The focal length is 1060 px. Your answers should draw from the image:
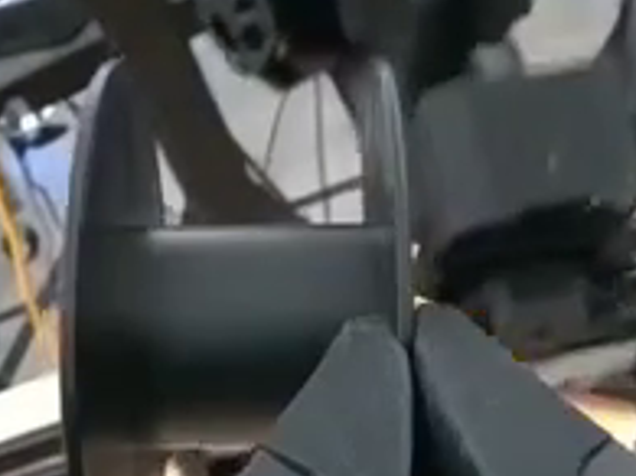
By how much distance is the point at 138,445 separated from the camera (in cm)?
12.5

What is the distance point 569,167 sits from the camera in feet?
0.800

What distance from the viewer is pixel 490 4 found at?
273 mm

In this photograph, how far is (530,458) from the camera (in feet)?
0.239

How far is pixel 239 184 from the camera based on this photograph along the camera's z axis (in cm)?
66.4

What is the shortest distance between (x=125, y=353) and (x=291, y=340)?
1.9 centimetres

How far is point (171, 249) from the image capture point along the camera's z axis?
0.411ft

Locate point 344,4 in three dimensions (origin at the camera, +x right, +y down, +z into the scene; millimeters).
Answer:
(7, -64, 288)

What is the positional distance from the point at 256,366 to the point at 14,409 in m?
0.907

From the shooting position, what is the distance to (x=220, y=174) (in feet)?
2.155

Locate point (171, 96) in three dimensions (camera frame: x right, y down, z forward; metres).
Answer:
(-0.088, -0.086, 0.631)

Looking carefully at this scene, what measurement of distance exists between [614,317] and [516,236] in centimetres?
3.8

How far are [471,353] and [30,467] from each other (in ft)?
2.672

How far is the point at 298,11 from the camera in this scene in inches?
12.94

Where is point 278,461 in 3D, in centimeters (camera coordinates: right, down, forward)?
(-0.3, 1.5, 7.1)

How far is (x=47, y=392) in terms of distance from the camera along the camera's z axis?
0.970m

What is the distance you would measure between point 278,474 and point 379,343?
0.027 metres
